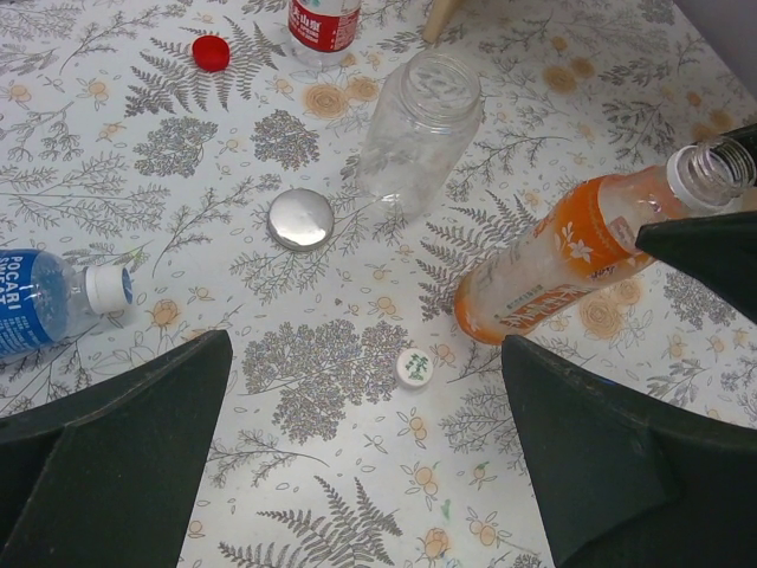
Question: Scanning the image right to left, which of the white cap at column 107, row 283 or the silver cap at column 301, row 215 would the arm reach last?
Answer: The white cap

Question: Which way does the white cap at column 107, row 283 travel if it's shoved outward, away from the photo's middle, left or right?
Answer: Left

Question: Which way would you flick the orange-liquid bottle at column 580, row 251, right or left from the camera's view, to widen its gap to the silver cap at column 301, row 215?
Answer: Right

Question: A vertical line starts at the photo's centre and slides sideways. To reach a side edge without ever crossing the blue-labelled bottle at column 51, row 302, which way should it slide, left or right?
Answer: Right

Question: Which way should a wrist camera swing, left or right, to re-center its view from the blue-labelled bottle at column 51, row 302 to the orange-liquid bottle at column 580, row 251?
Answer: Right

